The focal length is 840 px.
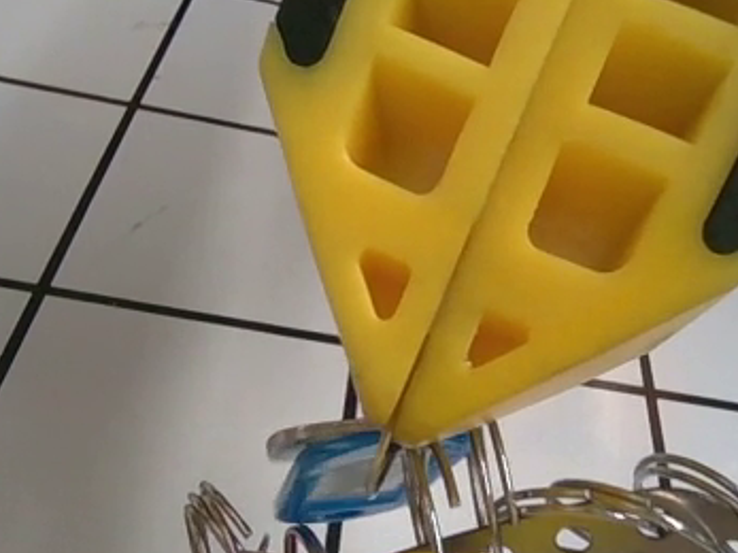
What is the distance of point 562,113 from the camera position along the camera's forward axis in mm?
76

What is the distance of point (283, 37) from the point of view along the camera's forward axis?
8.0cm

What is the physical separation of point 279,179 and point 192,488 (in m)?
0.13

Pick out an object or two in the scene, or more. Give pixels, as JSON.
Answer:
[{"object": "blue oval key", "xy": [334, 471]}, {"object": "small wire ring", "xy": [430, 528]}]

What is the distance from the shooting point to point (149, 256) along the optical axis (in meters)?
0.29

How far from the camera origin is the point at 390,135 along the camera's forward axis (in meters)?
0.09

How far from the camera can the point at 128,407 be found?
0.24 m

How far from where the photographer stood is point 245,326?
27.2cm

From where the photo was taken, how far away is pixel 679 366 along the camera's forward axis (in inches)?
11.36

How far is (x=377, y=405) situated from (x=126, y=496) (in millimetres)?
165

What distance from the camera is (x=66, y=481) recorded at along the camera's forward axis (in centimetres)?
22.7

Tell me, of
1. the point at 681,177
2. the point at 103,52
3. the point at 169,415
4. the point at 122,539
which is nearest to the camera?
the point at 681,177

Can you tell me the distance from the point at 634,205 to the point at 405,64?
0.083ft

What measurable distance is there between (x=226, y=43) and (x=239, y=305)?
0.15m

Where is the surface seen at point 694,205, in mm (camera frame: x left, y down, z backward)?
(-29, -6, -74)

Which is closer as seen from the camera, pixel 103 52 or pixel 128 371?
pixel 128 371

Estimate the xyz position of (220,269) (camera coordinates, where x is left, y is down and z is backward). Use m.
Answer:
(0.049, -0.002, -0.287)

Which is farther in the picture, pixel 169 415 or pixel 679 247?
pixel 169 415
